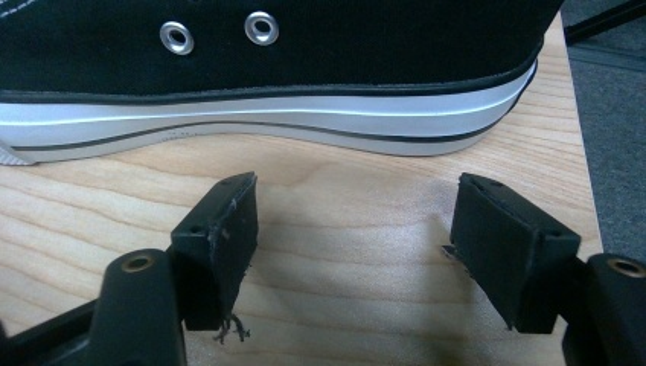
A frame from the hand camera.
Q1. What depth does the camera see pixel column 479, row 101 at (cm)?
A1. Pixel column 479, row 101 is at a depth of 9.6 cm.

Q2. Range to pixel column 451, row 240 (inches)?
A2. Pixel column 451, row 240 lies at roughly 4.1 in from the camera.

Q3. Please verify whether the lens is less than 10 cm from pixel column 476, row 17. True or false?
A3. true

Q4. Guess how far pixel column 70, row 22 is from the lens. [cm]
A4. Measured from the camera, pixel column 70, row 22 is 8.5 cm away.

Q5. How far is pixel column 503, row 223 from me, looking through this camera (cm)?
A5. From the viewpoint of this photo, pixel column 503, row 223 is 7.1 cm away.

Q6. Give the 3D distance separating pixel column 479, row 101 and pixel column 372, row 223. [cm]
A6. The straight-line distance between pixel column 479, row 101 and pixel column 372, row 223 is 4.9 cm.

